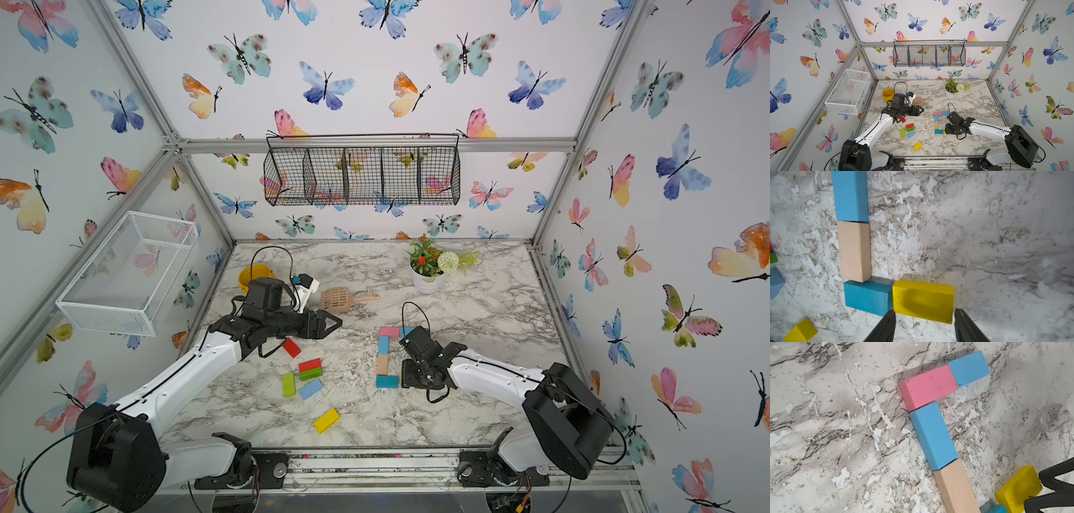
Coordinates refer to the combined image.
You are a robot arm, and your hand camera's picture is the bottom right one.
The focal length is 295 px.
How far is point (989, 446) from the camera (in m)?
0.344
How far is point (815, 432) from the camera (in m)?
0.245
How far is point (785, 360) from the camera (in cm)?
24.7
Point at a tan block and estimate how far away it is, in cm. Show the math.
Pixel: (957, 496)
Endpoints: (943, 502), (973, 490)
Span in pixels = √((973 - 943)² + (502 - 490)²) = 32 px
Physical span ≈ 3.3 cm
Distance from the camera = focal length · physical span / span in pixels = 295 · 3.3 / 32 = 30.4 cm
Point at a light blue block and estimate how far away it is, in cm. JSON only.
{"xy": [932, 433], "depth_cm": 28.8}
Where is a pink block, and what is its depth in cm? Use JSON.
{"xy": [928, 390], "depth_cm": 29.8}
